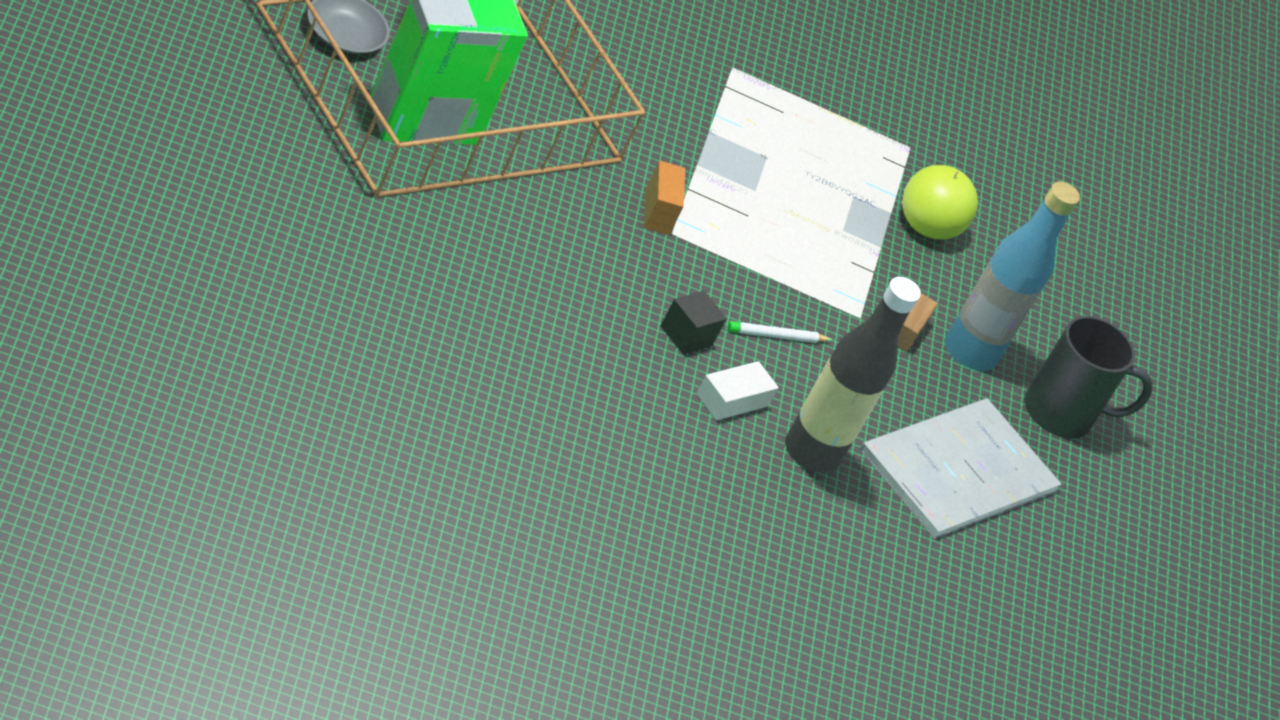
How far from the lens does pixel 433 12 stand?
12.276ft

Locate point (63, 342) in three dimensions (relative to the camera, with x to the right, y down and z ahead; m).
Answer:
(-0.525, -0.016, 3.480)

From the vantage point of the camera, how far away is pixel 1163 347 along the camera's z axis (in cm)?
403.8

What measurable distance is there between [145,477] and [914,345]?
2.892 feet

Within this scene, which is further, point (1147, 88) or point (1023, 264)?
point (1147, 88)

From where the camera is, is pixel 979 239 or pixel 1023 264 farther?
pixel 979 239

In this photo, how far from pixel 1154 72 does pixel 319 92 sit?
1066mm

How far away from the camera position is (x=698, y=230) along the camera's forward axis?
12.798 feet

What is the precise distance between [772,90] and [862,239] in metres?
0.221

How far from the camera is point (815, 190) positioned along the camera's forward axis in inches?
157.95

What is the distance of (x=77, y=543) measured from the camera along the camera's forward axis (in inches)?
130.78

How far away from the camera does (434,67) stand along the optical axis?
12.352 ft

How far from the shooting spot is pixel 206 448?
11.328 ft

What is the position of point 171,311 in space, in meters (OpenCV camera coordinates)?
(-0.436, -0.045, 3.556)

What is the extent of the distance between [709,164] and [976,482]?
0.465m

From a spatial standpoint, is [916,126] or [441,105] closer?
[441,105]

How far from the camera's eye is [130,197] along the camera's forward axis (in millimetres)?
3641
